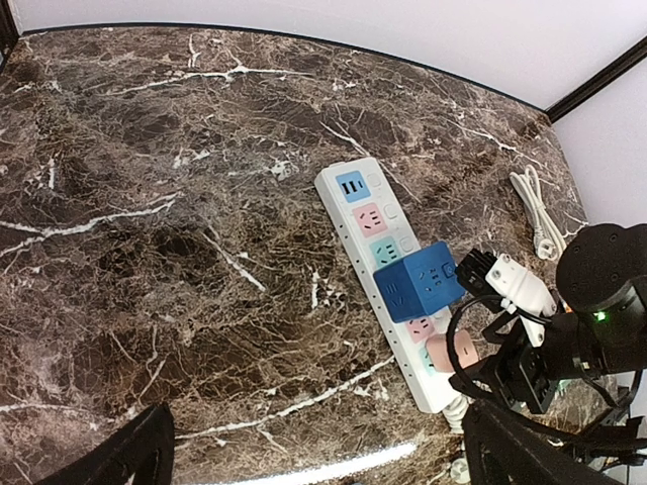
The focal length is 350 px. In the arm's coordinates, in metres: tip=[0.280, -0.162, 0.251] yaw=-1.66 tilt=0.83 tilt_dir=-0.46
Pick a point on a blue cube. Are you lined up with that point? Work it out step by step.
Blue cube: at (417, 285)
Going straight down, the gripper lands at: (230, 381)
Error right in the image ≈ 0.150 m
Error up in the image ≈ 0.084 m
Image right, in the arm's axes = (cos(yaw), sin(yaw)) = (cos(-1.66), sin(-1.66)) = (-0.089, -0.996)
Image up, in the arm's axes = (-sin(yaw), cos(yaw)) = (0.996, -0.089)
Move = error right × image right + error up × image up = 0.150 × (-0.089, -0.996) + 0.084 × (0.996, -0.089) = (0.070, -0.157) m
Goal = tip + move = (0.280, -0.162) + (0.070, -0.157) = (0.350, -0.319) m
Length of the move = √(0.070² + (-0.157)²) = 0.172 m
Lined up (within 0.02 m)? 0.172 ≥ 0.02, so no
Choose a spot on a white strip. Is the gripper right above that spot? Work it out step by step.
White strip: at (338, 470)
Going straight down, the gripper lands at: (230, 381)
Error right in the image ≈ 0.109 m
Error up in the image ≈ -0.101 m
Image right, in the arm's axes = (cos(yaw), sin(yaw)) = (cos(-1.66), sin(-1.66)) = (-0.089, -0.996)
Image up, in the arm's axes = (-sin(yaw), cos(yaw)) = (0.996, -0.089)
Move = error right × image right + error up × image up = 0.109 × (-0.089, -0.996) + (-0.101) × (0.996, -0.089) = (-0.110, -0.100) m
Goal = tip + move = (0.280, -0.162) + (-0.110, -0.100) = (0.170, -0.262) m
Length of the move = √((-0.110)² + (-0.100)²) = 0.149 m
Lined up (within 0.02 m)? 0.149 ≥ 0.02, so no
